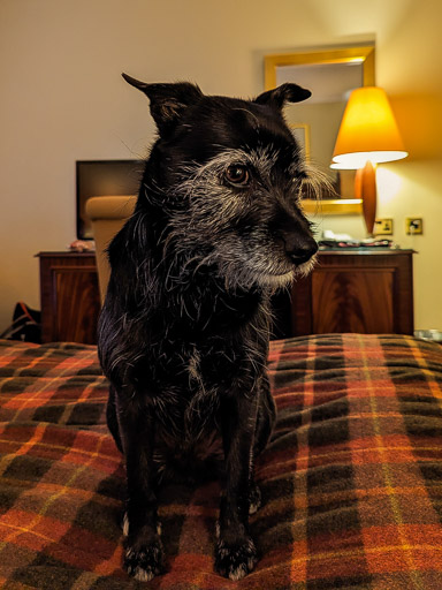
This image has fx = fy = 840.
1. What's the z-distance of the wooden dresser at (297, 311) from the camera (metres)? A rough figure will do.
3.14 metres.
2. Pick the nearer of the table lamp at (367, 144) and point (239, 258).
Point (239, 258).
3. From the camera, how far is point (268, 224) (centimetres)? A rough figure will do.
151 centimetres.
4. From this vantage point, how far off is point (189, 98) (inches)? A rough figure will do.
61 inches.
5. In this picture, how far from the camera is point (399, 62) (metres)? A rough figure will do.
3.61 metres.
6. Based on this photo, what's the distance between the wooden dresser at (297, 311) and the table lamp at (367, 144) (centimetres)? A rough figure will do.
74 centimetres.
